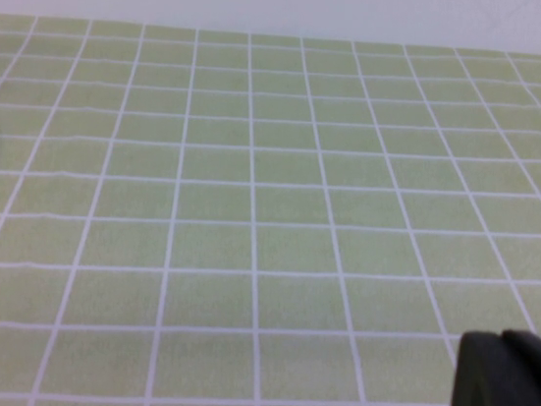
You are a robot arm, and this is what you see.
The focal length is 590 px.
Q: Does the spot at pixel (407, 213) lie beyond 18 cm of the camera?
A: Yes
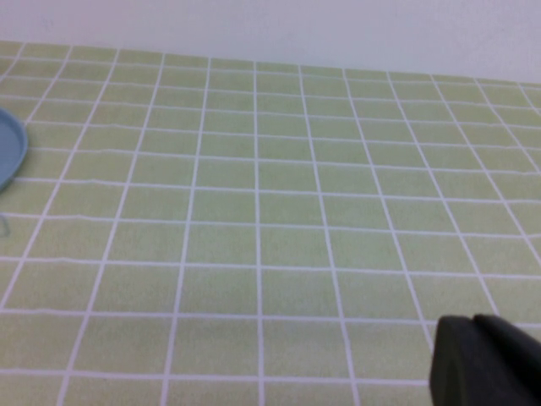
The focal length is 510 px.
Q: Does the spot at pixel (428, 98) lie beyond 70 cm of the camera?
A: No
